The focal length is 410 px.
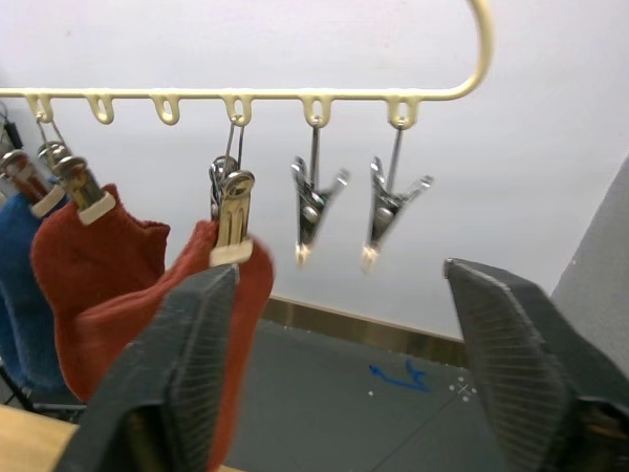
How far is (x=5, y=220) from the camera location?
0.224 m

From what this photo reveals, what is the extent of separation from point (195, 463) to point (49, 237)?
0.627 feet

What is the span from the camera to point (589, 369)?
64 mm

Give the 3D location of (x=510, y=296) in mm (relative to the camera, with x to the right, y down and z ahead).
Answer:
(36, 11, 76)

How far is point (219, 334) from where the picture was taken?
0.270 feet

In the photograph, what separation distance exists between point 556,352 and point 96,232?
234mm

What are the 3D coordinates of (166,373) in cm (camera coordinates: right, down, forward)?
(-2.2, 2.1, 6.1)

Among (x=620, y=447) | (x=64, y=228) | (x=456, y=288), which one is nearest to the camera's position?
(x=620, y=447)

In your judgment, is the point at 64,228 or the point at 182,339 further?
the point at 64,228

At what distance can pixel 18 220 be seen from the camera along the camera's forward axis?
228 millimetres

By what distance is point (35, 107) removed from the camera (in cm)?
25.5

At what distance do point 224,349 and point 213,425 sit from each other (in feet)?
0.049

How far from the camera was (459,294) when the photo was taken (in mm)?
95

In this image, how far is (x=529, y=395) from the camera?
2.69 inches

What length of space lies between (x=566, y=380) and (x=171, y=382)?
0.195ft

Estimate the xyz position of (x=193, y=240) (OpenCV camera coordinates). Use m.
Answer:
(-0.061, 0.002, 0.206)

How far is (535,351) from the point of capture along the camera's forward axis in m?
0.068

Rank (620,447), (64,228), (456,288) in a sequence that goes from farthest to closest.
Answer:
(64,228) → (456,288) → (620,447)

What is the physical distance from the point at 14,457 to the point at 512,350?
0.377 metres

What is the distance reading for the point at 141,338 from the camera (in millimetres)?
69

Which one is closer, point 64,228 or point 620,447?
point 620,447
